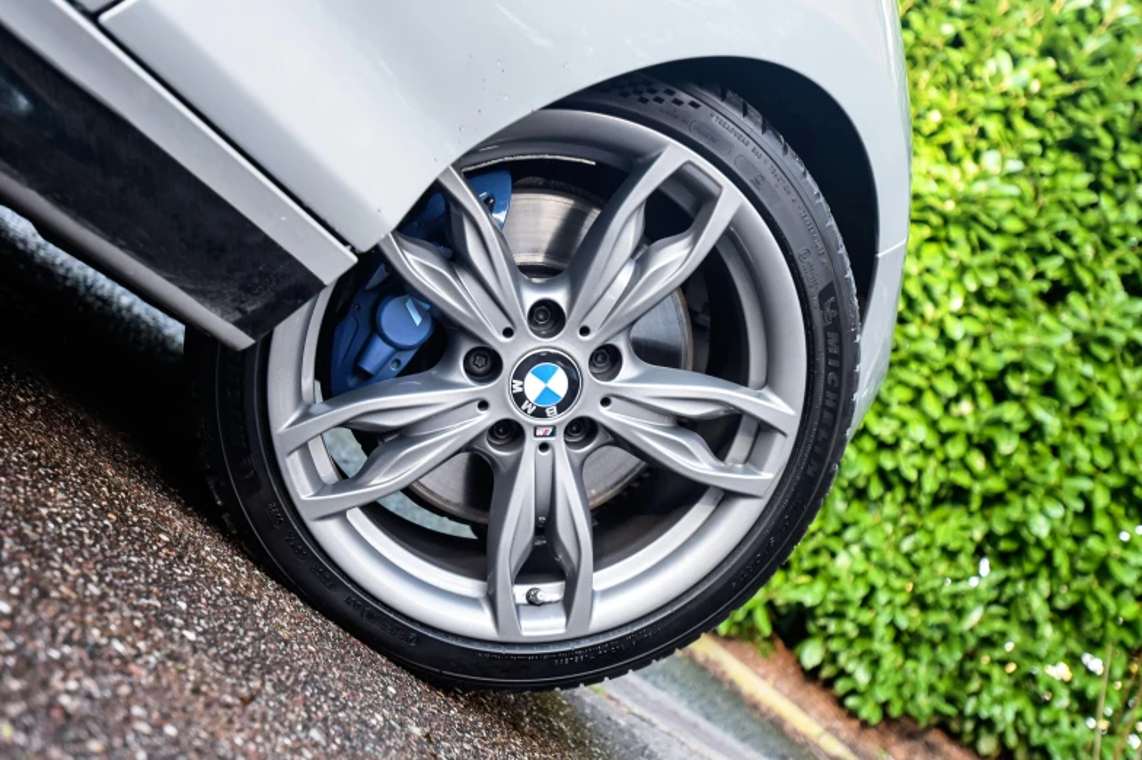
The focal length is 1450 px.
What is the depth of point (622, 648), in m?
1.391
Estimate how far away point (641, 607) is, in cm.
138.6
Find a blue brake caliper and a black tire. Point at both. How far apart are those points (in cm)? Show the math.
Blue brake caliper: pixel (396, 307), depth ≈ 133.0 cm
Black tire: pixel (717, 590), depth ≈ 140.6 cm
Difference in the image plane ≈ 40.4 cm
Depth difference = 140.6 - 133.0 = 7.6 cm
Straight-line distance = √(difference in the image plane² + depth difference²) = √(40.4² + 7.6²) = 41.1 cm
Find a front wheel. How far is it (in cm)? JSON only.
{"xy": [555, 398], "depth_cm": 130.3}
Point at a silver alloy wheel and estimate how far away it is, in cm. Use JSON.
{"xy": [608, 404], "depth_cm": 132.6}
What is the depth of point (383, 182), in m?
1.141
